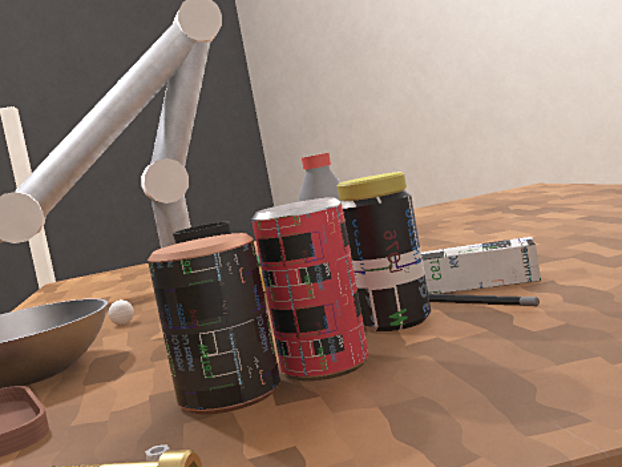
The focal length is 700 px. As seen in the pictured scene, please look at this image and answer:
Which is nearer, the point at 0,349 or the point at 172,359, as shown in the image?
the point at 172,359

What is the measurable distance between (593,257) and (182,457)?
0.526 metres

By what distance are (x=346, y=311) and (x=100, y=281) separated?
866mm

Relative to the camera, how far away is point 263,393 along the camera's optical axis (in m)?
0.466

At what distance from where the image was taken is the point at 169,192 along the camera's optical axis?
105.5 cm

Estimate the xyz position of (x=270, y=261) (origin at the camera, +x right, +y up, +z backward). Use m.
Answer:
(-0.028, -0.020, -0.486)

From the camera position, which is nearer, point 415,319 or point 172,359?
point 172,359

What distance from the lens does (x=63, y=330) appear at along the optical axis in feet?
1.951

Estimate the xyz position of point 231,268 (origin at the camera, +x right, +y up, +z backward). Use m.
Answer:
(-0.052, -0.023, -0.452)

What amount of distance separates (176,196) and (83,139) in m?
0.165

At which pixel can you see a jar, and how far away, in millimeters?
(386,252), 569 millimeters

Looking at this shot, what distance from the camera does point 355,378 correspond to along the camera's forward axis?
48.2 cm

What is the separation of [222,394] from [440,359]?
152 millimetres

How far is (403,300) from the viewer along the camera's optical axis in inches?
22.61

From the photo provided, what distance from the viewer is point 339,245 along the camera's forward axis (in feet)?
1.600

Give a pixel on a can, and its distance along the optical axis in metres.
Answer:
(311, 289), 0.479 metres

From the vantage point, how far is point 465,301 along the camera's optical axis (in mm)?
626

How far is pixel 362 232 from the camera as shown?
22.50 inches
